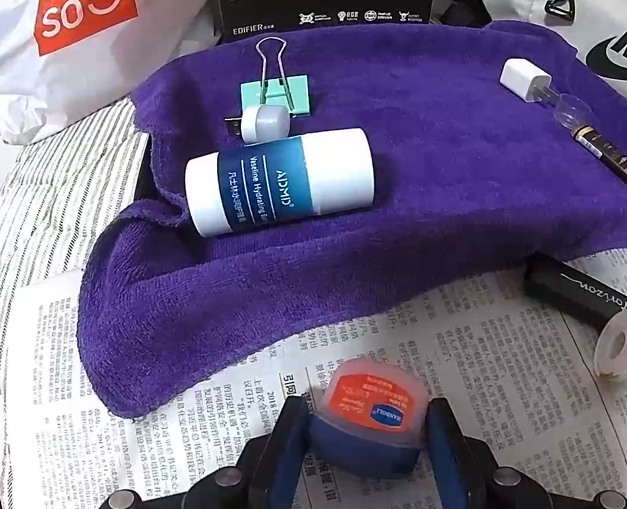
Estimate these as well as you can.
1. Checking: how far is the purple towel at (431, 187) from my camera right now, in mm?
It's 173 millimetres away.
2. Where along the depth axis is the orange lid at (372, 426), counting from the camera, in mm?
97 millimetres.
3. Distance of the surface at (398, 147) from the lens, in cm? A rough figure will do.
Roughly 19 centimetres from the viewpoint.
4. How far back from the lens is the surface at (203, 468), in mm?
110 millimetres, roughly.
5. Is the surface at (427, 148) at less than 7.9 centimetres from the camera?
No.
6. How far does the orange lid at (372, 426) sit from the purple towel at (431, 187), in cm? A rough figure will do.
Somewhere around 12 centimetres.
